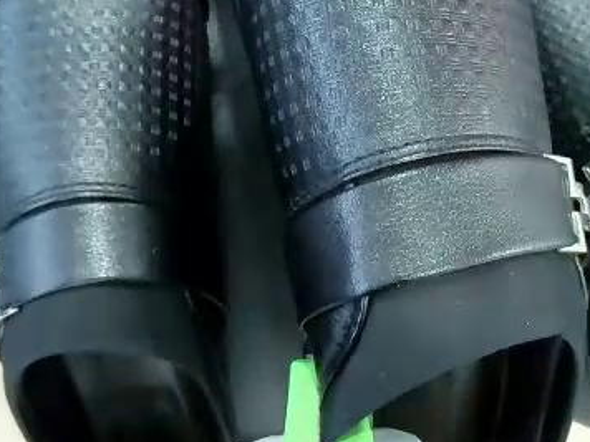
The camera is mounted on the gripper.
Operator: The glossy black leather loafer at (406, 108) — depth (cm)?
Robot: 11.4 cm.
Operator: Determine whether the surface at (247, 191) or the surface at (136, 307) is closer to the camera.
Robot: The surface at (136, 307).
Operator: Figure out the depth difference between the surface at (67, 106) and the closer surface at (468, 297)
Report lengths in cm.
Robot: 4.9 cm.
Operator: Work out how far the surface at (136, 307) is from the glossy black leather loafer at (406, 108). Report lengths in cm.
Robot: 8.6 cm.
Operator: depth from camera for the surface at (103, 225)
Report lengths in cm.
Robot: 15.4 cm.
